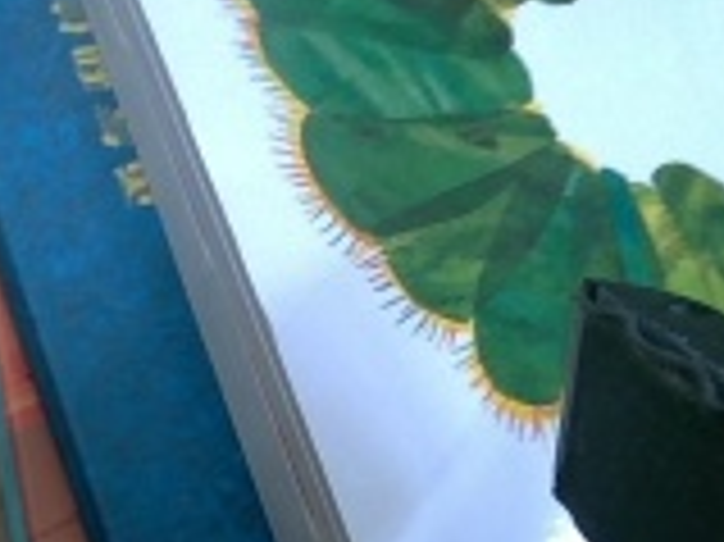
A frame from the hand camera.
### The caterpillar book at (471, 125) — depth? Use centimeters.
About 14.1 centimeters from the camera.

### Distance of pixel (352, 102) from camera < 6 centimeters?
No

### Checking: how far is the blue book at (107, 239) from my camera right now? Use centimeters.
Roughly 12.7 centimeters.

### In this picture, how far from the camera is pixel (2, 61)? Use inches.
Looks like 5.1 inches.

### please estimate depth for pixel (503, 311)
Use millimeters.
124 millimeters or so.

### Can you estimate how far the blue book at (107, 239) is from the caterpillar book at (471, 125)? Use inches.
2.0 inches

